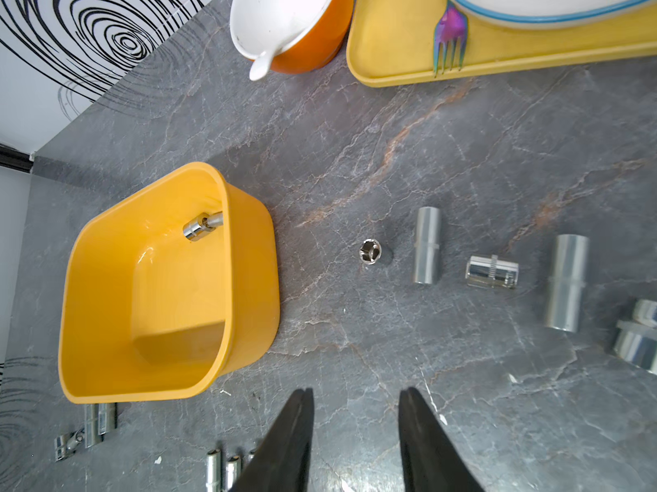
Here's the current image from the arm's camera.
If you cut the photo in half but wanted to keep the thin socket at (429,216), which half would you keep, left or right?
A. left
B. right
B.
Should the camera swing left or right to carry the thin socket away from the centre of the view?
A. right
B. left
B.
